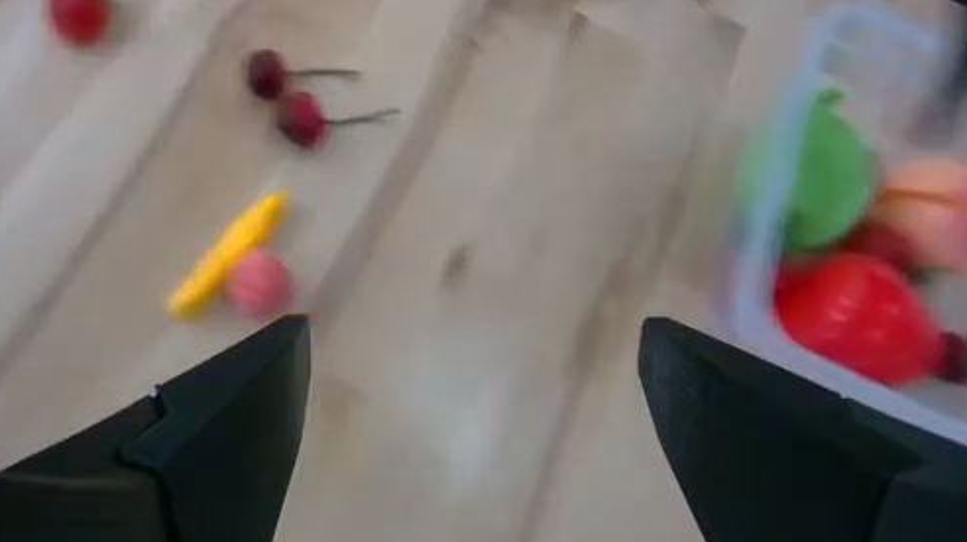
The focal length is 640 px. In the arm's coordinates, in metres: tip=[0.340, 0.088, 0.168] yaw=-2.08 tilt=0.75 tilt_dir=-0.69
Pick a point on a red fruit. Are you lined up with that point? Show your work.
Red fruit: at (853, 315)
Going straight down, the gripper lands at: (383, 427)
Gap right in the image ≈ 0.178 m
Gap up in the image ≈ 0.039 m
Image right, in the arm's axes = (cos(yaw), sin(yaw)) = (cos(-2.08), sin(-2.08)) = (-0.487, -0.873)
Image up, in the arm's axes = (-sin(yaw), cos(yaw)) = (0.873, -0.487)
Move = gap right × image right + gap up × image up = 0.178 × (-0.487, -0.873) + 0.039 × (0.873, -0.487) = (-0.053, -0.174) m
Target = tip + move = (0.340, 0.088) + (-0.053, -0.174) = (0.287, -0.086) m
Distance to move = √((-0.053)² + (-0.174)²) = 0.182 m
Lined up (within 0.02 m)? 0.182 ≥ 0.02, so no
